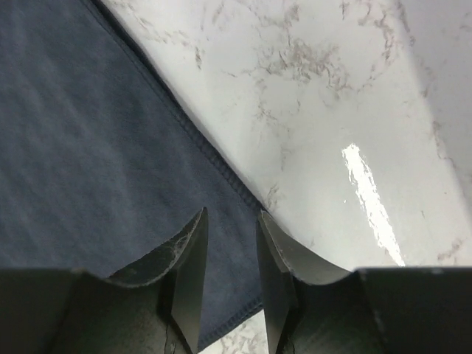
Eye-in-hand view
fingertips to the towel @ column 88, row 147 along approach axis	7.9 centimetres
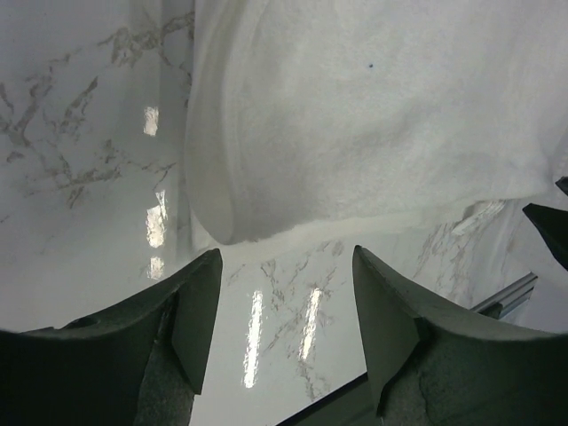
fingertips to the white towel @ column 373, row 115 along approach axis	9.1 centimetres
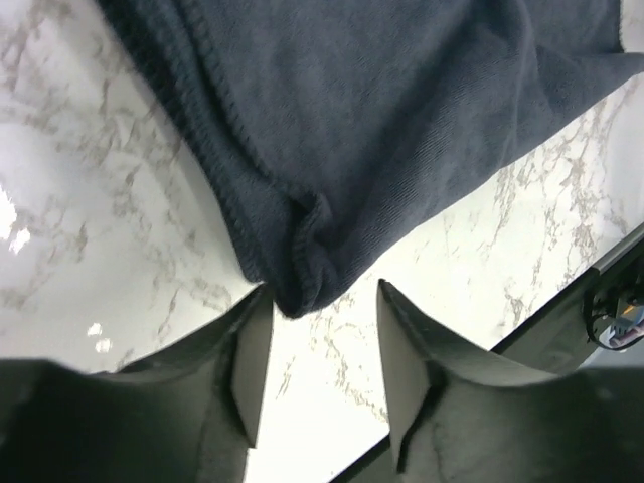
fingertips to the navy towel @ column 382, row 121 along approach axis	8.5 centimetres
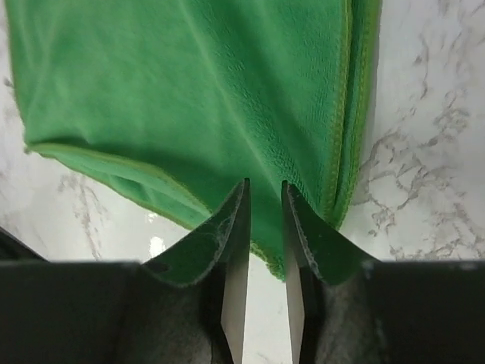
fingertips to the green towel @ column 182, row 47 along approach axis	9.3 centimetres
